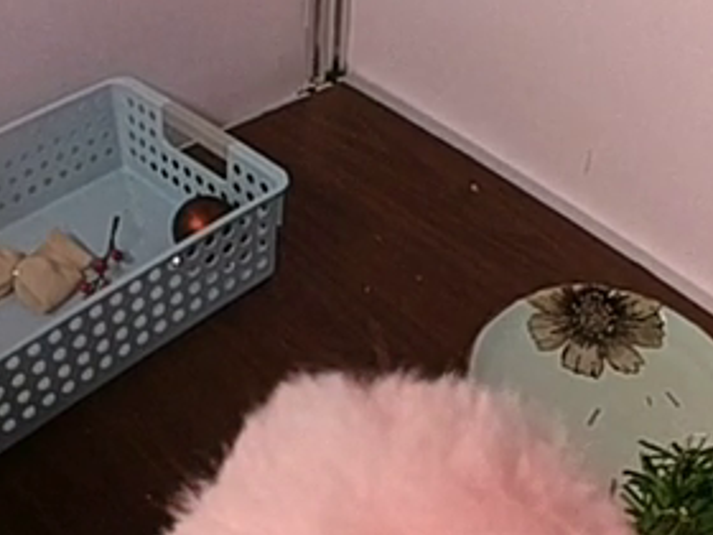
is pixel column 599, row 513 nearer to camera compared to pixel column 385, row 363 Yes.
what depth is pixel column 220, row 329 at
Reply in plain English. Close to 23.0 inches.
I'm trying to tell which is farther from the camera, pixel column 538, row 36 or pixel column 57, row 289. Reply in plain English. Pixel column 538, row 36 is further away.
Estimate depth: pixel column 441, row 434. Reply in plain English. It's 2.5 inches away.
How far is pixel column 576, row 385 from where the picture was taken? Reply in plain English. About 21.8 inches.
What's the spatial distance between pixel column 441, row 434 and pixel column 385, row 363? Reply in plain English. My estimate is 20.0 inches.
